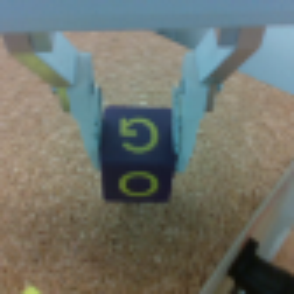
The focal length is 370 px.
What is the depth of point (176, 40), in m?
0.890
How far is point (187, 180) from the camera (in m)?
0.243
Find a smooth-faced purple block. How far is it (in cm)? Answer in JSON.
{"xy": [138, 159], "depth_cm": 17.6}
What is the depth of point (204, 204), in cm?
23.1
